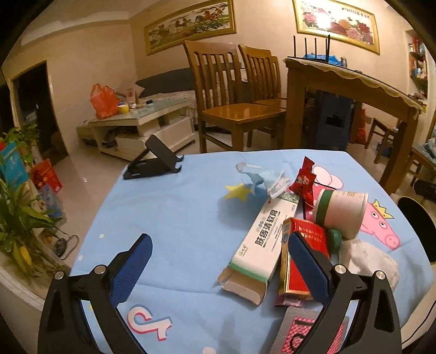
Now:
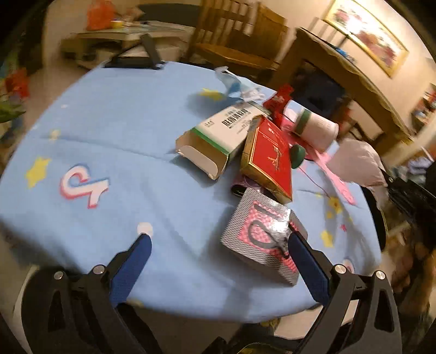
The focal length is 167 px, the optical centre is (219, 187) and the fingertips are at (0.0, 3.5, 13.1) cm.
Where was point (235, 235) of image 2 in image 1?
[279, 349]
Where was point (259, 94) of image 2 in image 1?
[284, 182]
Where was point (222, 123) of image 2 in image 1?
[255, 244]
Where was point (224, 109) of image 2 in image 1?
[255, 222]
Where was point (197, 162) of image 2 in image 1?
[241, 293]
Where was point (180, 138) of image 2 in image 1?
[221, 275]
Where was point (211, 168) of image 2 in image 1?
[254, 297]
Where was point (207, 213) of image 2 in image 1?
[258, 331]
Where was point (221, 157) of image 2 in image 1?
[261, 286]
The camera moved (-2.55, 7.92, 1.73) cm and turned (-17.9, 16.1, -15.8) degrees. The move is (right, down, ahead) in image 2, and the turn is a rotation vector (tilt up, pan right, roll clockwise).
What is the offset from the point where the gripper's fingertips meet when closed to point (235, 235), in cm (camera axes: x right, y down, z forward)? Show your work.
Same point in image 1: (279, 349)
Lens distortion: too large to triangulate
Depth ≈ 11.5 cm
Right of the camera = (x − centre x) × depth / focal length = (235 − 219) × 11.5 / 167 = 1.1 cm
Down from the camera = (y − centre y) × depth / focal length = (235 − 187) × 11.5 / 167 = 3.3 cm
From the fingertips = (right, down, depth) − fingertips = (1.1, 3.3, 11.5) − (0.0, 3.5, 13.1) = (1.1, -0.2, -1.6) cm
If I closed now, would that point be between the fingertips? yes
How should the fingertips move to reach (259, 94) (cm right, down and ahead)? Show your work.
Same point in image 1: (284, 182)
Lens distortion: too large to triangulate
Depth ≈ 22.3 cm
Right of the camera ≈ 6.1 cm
Down from the camera ≈ -14.3 cm
From the fingertips = (right, down, depth) − fingertips = (6.1, -14.3, 22.3) − (0.0, 3.5, 13.1) = (6.1, -17.8, 9.2) cm
If I closed now, would that point be between the fingertips? no
